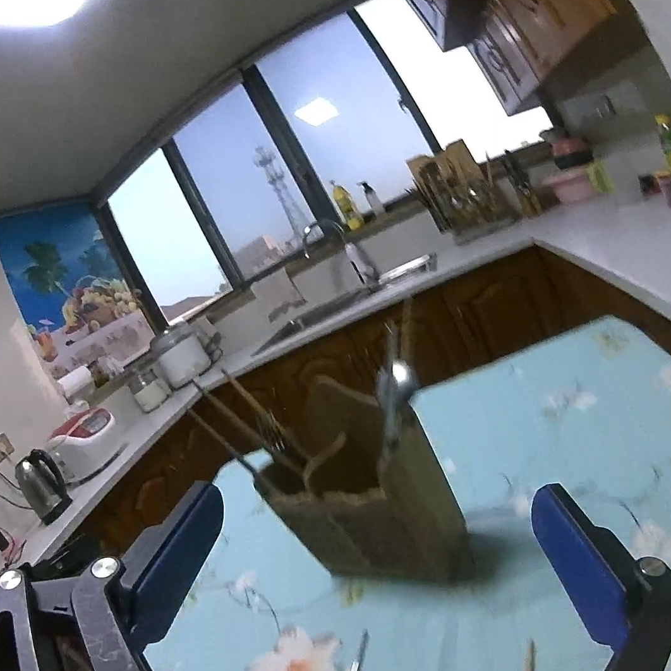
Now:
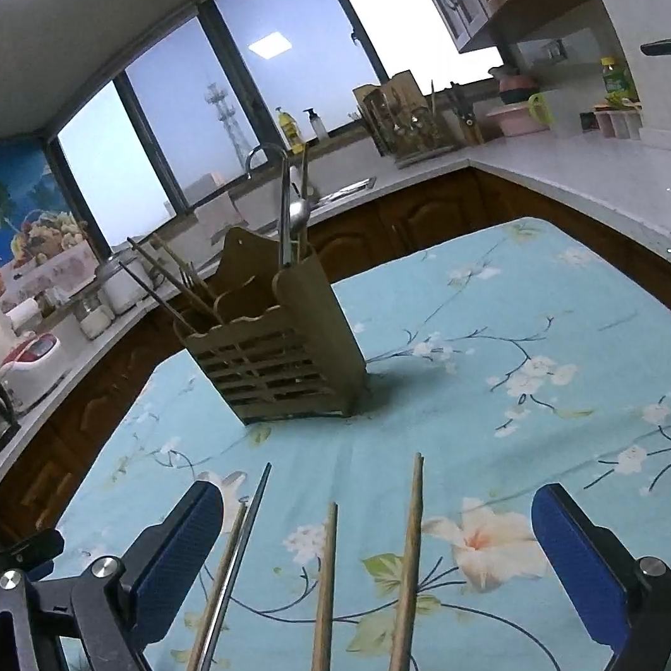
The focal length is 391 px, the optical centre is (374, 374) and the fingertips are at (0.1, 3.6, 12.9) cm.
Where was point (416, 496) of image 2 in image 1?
out of view
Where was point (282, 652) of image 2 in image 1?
out of view
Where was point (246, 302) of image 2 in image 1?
[341, 477]
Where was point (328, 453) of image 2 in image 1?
[431, 629]
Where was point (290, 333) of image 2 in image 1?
[394, 520]
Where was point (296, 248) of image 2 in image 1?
[398, 421]
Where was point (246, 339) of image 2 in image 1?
[342, 514]
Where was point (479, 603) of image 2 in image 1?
out of view
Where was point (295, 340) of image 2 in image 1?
[398, 524]
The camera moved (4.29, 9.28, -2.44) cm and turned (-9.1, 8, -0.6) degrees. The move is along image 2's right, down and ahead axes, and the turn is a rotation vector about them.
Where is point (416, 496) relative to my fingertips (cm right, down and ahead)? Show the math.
Match in image 1: out of view, so can't triangulate
Depth ≈ 24.4 cm
Right of the camera ≈ 2.7 cm
Down from the camera ≈ 7.9 cm
Offset = (right, down, depth) - fingertips = (2.7, 7.9, 24.4) - (0.1, 3.6, 12.9) = (2.6, 4.3, 11.5) cm
Would closing now pinch that exact spot? no
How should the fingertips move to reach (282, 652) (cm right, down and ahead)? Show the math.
Match in image 1: out of view, so can't triangulate
Depth ≈ 18.1 cm
Right of the camera ≈ -5.4 cm
Down from the camera ≈ 16.2 cm
Offset = (right, down, depth) - fingertips = (-5.4, 16.2, 18.1) - (0.1, 3.6, 12.9) = (-5.5, 12.6, 5.2) cm
Would closing now pinch that exact spot? no
